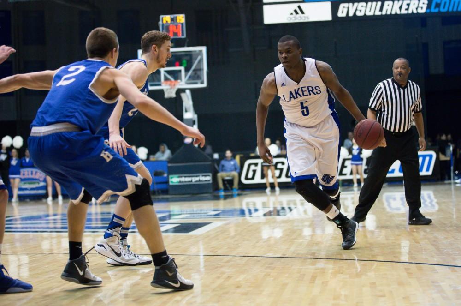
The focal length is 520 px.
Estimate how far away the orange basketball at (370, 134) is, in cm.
480.1
